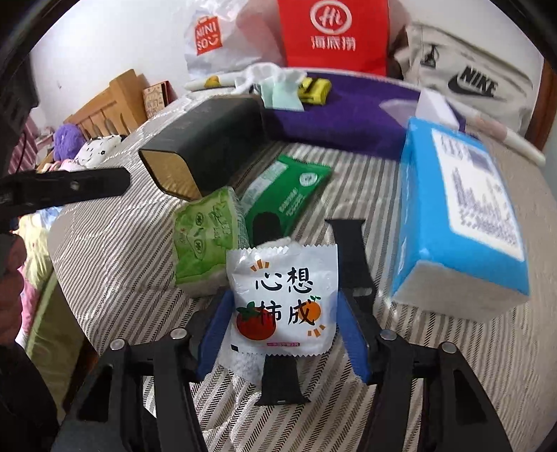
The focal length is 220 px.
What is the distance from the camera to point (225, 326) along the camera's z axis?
0.317 feet

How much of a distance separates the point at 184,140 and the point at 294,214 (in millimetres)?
110

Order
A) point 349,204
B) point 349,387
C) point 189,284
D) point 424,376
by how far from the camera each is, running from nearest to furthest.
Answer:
1. point 424,376
2. point 349,387
3. point 189,284
4. point 349,204

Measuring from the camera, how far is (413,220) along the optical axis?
10.1 centimetres

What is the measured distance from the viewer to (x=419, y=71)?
0.277 metres

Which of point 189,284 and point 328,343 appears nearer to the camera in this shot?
point 328,343

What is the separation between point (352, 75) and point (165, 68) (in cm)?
74.3

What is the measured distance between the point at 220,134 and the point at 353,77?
0.959 ft

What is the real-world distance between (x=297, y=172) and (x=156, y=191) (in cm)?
16.2

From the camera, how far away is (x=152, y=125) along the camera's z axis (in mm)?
386

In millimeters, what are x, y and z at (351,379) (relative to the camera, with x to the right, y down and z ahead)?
(42, 89, 99)

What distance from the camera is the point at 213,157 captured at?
6.98 inches

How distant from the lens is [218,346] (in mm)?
83

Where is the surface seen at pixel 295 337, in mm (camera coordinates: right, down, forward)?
(9, 61, 108)

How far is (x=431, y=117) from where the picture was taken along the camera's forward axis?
186mm

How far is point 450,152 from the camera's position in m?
0.119

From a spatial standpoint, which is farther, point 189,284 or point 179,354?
point 189,284

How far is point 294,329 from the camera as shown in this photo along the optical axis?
108 mm

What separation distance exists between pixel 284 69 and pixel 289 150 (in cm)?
14.5

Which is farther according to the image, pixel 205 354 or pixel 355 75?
pixel 355 75

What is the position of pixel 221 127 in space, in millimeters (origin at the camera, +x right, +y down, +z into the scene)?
(-51, -87, 174)

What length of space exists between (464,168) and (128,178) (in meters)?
0.223

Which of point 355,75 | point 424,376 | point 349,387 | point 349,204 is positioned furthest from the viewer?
point 355,75
